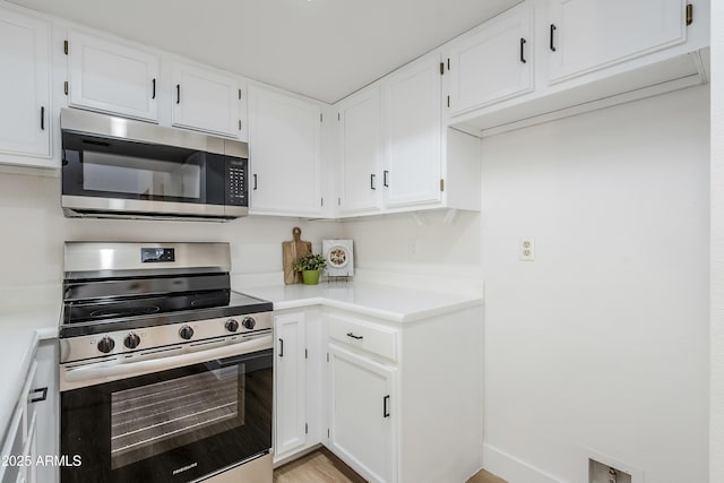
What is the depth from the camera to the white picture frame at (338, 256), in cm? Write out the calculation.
Edge pixels: (338, 239), (338, 277)
Actual size across the line of sight ≈ 30.0 cm
Size in pixels = 277 - 239 = 38 px
Focal length ≈ 340 px
Depth = focal length · actual size / size in pixels = 340 · 30.0 / 38 = 268.4 cm
